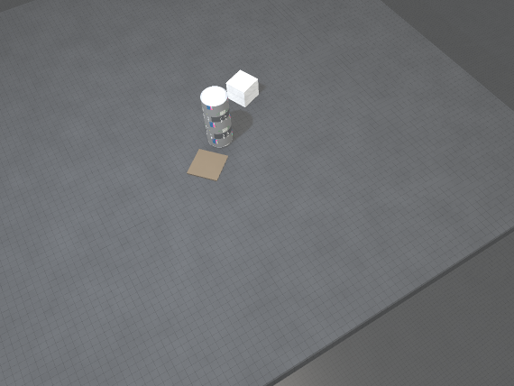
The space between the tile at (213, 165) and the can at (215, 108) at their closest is 14 millimetres.
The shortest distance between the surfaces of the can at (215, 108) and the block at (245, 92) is 74 millimetres.
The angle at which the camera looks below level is 56 deg.
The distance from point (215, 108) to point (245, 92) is 151 millimetres.
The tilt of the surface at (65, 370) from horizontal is 0 deg.
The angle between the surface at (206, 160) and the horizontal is 0 deg.
